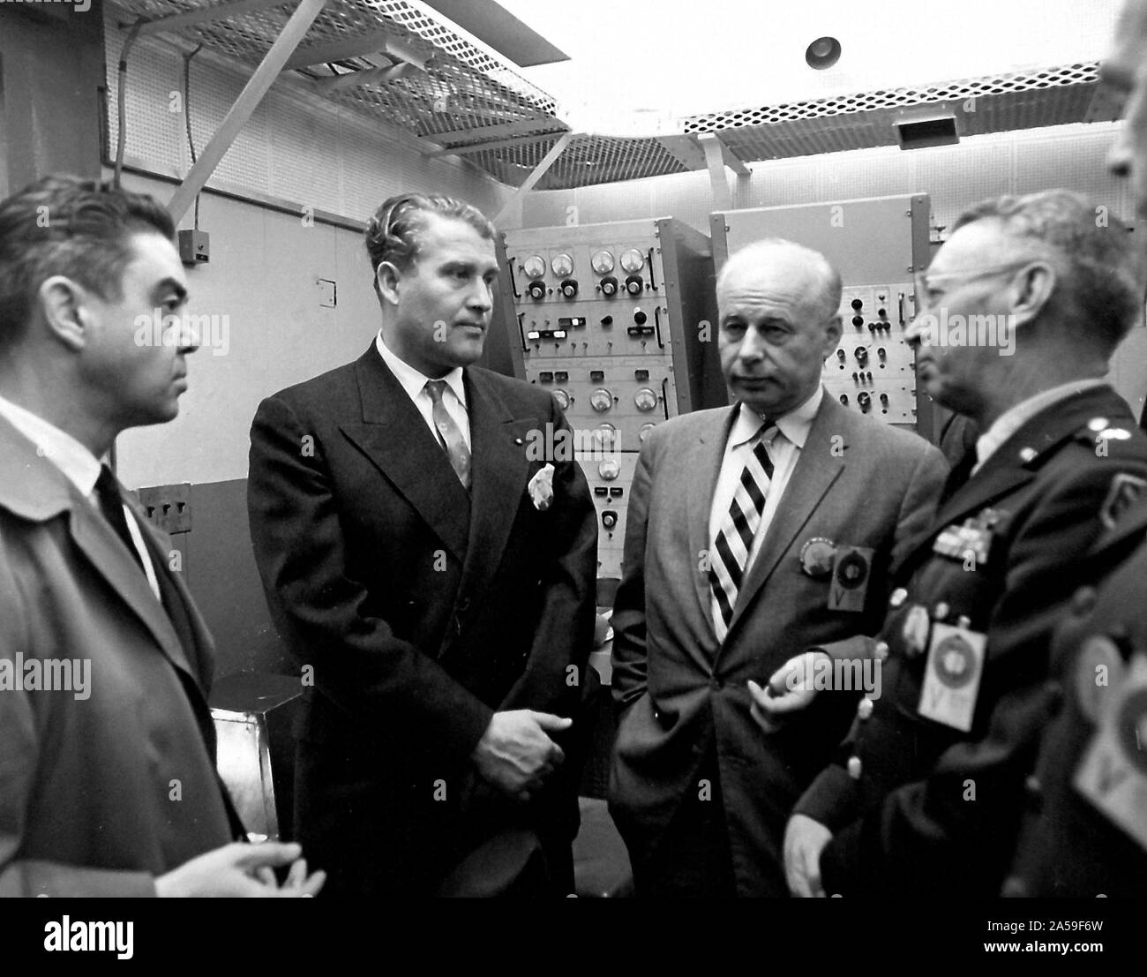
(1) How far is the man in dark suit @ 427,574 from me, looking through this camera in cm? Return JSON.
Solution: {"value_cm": 184}
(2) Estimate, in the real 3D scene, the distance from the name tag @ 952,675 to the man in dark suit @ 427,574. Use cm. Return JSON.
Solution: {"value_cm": 78}
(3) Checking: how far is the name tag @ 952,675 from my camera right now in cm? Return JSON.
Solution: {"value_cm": 136}
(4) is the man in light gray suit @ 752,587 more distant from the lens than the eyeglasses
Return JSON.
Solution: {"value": true}
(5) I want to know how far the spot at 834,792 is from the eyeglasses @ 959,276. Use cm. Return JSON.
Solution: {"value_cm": 61}
